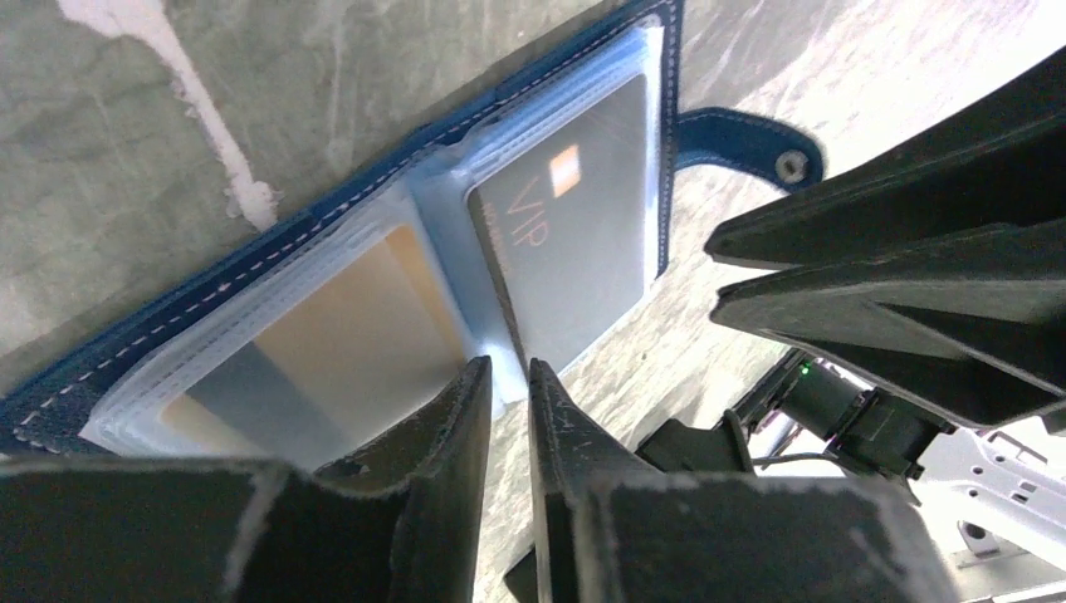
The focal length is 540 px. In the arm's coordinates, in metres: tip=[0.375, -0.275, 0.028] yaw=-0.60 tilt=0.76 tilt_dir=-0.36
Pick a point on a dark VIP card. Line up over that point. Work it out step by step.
Dark VIP card: pixel (557, 210)
Spot straight below the gripper: (504, 364)
Gap right in the image: about 0.017 m
Gap up in the image: about 0.043 m
Image right, in the arm's axes = (cos(yaw), sin(yaw)) = (cos(-0.60), sin(-0.60)) = (0.825, -0.565)
Image up, in the arm's axes = (-sin(yaw), cos(yaw)) = (0.565, 0.825)
Move = gap right * image right + gap up * image up = 0.017 * (0.825, -0.565) + 0.043 * (0.565, 0.825) = (0.038, 0.026) m
Goal = tip + move = (0.375, -0.275) + (0.038, 0.026) = (0.413, -0.249) m
Distance to move = sqrt(0.038^2 + 0.026^2) = 0.046 m
Lined up before moving (within 0.02 m)? 0.046 >= 0.02, so no
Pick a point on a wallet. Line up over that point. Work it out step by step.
Wallet: pixel (483, 248)
Spot straight below the gripper: (504, 364)
Gap right in the image: about -0.005 m
Gap up in the image: about 0.043 m
Image right, in the arm's axes = (cos(yaw), sin(yaw)) = (cos(-0.60), sin(-0.60)) = (0.825, -0.565)
Image up, in the arm's axes = (-sin(yaw), cos(yaw)) = (0.565, 0.825)
Move = gap right * image right + gap up * image up = -0.005 * (0.825, -0.565) + 0.043 * (0.565, 0.825) = (0.020, 0.038) m
Goal = tip + move = (0.375, -0.275) + (0.020, 0.038) = (0.395, -0.237) m
Distance to move = sqrt(0.020^2 + 0.038^2) = 0.043 m
Lined up before moving (within 0.02 m)? 0.043 >= 0.02, so no
